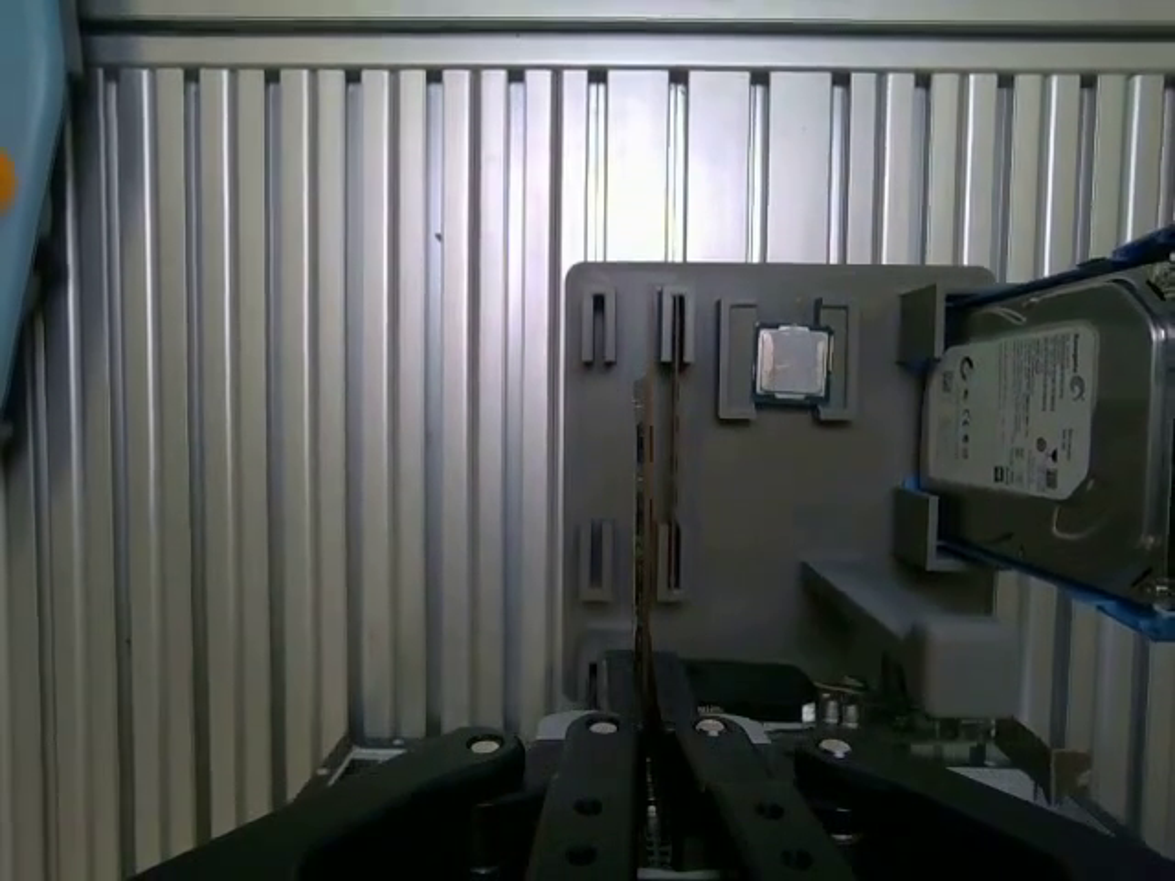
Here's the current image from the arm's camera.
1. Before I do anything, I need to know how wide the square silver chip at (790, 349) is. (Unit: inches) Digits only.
1.3
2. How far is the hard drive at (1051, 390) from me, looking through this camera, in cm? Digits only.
25.1
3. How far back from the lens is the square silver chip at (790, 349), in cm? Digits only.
33.4
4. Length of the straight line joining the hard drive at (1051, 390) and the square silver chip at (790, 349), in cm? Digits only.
11.1
